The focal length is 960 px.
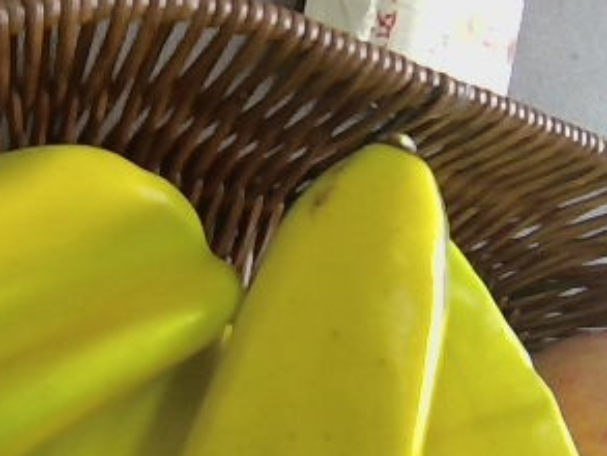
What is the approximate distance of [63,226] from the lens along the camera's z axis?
0.154 meters

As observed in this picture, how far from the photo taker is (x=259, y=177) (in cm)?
21.9

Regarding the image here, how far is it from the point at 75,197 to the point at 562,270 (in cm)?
16.0

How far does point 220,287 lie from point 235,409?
2.2 centimetres

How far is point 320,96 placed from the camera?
7.66 inches

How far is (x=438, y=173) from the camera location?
0.761 ft

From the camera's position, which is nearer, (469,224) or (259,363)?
(259,363)

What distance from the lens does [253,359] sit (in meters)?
0.155

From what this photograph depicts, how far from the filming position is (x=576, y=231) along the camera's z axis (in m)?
0.263

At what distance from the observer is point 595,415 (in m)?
0.233

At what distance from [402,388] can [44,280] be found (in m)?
0.059

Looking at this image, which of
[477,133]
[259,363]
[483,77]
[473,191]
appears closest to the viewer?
[259,363]

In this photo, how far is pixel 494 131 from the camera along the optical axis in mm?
216

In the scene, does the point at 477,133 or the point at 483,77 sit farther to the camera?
the point at 483,77

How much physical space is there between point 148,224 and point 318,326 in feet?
0.112

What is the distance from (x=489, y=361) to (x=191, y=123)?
3.04 inches

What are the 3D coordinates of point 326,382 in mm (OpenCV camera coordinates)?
(3, 24, 152)

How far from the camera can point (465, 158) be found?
226mm

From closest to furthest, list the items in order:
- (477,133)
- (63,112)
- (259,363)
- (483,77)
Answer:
(259,363), (63,112), (477,133), (483,77)

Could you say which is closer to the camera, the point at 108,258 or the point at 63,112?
the point at 108,258

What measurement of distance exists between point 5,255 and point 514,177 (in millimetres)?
133

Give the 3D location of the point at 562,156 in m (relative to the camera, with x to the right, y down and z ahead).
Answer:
(0.059, -0.017, 0.231)

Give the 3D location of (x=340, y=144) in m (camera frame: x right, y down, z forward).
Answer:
(0.008, -0.018, 0.211)
